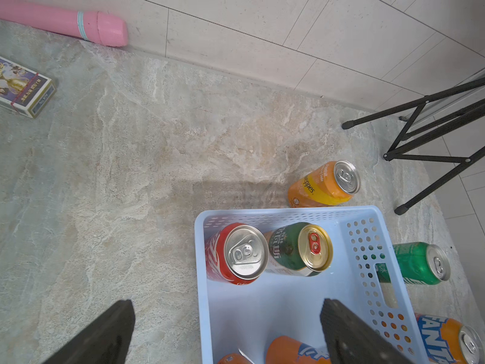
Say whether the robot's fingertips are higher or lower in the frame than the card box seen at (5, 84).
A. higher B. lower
B
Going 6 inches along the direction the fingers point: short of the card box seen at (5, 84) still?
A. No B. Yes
B
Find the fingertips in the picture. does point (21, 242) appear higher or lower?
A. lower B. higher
B
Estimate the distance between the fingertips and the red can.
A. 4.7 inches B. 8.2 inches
A
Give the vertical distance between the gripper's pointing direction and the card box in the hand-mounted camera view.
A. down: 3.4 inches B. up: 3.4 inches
B
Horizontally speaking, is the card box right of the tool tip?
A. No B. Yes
A
